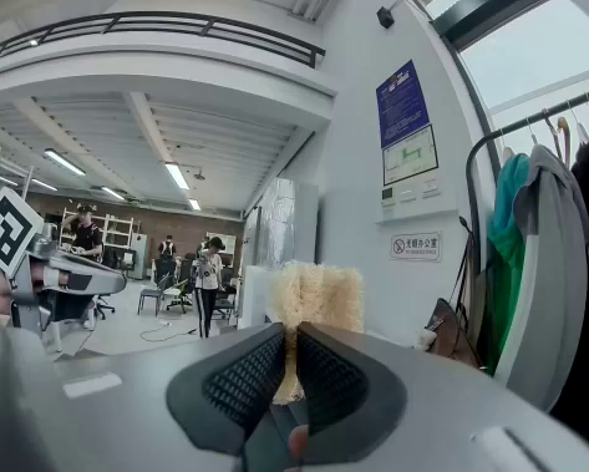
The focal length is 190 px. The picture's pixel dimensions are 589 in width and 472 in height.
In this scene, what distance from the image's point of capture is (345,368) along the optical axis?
69mm

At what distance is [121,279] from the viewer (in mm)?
186

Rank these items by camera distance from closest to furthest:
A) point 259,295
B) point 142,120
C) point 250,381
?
1. point 250,381
2. point 259,295
3. point 142,120

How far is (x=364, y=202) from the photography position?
1061 millimetres

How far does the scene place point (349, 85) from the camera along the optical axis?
127.0cm

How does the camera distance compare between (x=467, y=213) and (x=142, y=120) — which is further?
(x=142, y=120)

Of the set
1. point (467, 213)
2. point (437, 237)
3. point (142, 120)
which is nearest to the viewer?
point (467, 213)

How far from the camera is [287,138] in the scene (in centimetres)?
233.4

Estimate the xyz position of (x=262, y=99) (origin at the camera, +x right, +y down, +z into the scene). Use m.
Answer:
(-0.275, -1.162, 1.356)

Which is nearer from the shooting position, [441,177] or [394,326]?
[441,177]

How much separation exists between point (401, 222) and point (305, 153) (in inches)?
63.30

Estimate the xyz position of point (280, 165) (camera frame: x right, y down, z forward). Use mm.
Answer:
(-211, -1094, 2760)

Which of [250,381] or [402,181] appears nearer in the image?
[250,381]

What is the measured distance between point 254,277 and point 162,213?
4783 mm

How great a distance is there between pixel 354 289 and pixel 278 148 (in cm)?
282.2

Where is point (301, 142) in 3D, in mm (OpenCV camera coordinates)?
(91, -1124, 2099)

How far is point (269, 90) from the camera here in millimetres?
1347

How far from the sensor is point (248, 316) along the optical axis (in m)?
1.225

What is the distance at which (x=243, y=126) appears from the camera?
2118 mm

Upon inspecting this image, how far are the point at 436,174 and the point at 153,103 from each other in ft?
9.096

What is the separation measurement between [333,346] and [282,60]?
80.75 inches

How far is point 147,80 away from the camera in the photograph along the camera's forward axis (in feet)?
3.326

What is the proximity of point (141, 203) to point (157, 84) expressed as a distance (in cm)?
452.5
